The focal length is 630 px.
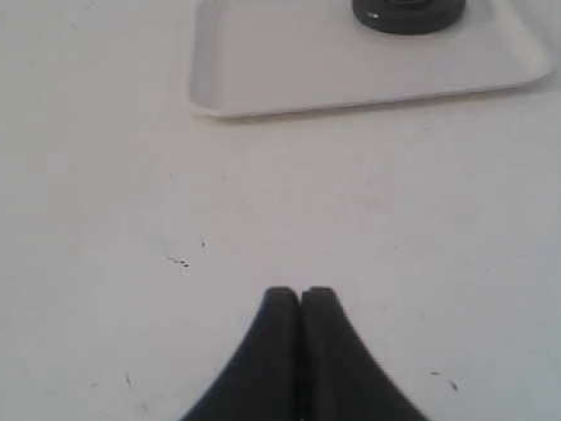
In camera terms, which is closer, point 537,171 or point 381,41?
point 537,171

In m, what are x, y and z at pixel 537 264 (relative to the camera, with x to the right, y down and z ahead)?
(0.129, 0.027, 0.316)

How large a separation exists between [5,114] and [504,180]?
345 millimetres

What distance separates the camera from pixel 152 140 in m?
0.418

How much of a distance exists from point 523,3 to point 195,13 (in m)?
0.275

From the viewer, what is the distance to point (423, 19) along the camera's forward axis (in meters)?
0.472

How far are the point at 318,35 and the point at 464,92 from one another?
0.137 m

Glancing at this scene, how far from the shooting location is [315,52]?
475 mm

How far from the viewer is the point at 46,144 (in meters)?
0.425

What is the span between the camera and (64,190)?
1.277 feet

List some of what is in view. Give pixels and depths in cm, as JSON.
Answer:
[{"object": "tray", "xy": [292, 54], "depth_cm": 47.8}]

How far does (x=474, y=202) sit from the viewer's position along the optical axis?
0.351 metres

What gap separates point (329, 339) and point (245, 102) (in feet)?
1.170

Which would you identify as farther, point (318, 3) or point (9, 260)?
point (318, 3)

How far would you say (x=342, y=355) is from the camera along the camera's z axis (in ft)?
0.300

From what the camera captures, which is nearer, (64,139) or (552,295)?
(552,295)

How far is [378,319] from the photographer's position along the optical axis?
301mm

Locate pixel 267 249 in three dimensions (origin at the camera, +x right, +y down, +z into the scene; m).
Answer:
(-0.007, 0.021, 0.339)
